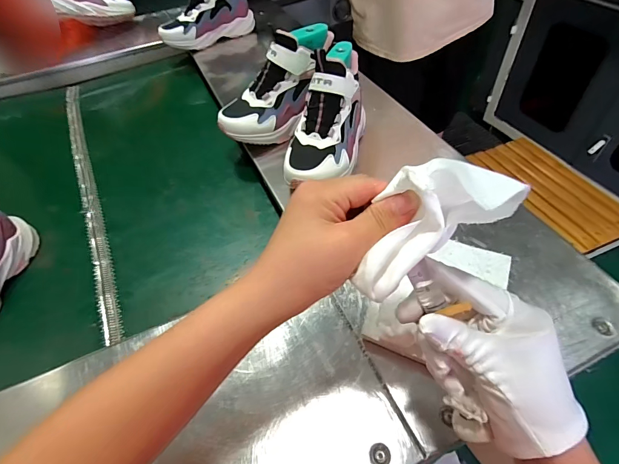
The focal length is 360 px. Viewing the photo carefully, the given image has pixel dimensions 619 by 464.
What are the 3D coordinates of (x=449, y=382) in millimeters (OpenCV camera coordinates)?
(98, 106, 250)

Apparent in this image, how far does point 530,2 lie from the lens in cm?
130.4

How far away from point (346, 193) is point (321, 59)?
305mm

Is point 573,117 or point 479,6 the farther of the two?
point 573,117

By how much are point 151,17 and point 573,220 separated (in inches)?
47.57

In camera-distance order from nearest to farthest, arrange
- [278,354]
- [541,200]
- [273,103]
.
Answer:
1. [278,354]
2. [273,103]
3. [541,200]

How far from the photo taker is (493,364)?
0.717ft

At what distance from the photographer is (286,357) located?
0.368 meters

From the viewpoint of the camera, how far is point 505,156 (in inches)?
37.33

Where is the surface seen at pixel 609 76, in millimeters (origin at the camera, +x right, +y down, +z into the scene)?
(982, -509, 1166)

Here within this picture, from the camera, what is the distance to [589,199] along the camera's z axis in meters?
0.813

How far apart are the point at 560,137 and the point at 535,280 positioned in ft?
4.295

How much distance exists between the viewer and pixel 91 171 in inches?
24.88

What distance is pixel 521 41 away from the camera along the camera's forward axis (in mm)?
1400

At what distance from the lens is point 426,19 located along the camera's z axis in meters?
0.788

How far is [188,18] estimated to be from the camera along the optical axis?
80.1 cm

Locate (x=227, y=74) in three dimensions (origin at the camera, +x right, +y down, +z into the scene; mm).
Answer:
(-212, -408, 921)

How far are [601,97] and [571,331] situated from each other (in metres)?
1.233

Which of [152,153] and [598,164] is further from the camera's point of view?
[598,164]

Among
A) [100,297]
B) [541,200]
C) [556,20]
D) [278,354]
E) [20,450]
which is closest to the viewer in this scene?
[20,450]

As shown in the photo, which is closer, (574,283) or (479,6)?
(574,283)

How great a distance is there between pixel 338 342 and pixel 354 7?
79.4 centimetres

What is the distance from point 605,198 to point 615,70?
2.093 ft
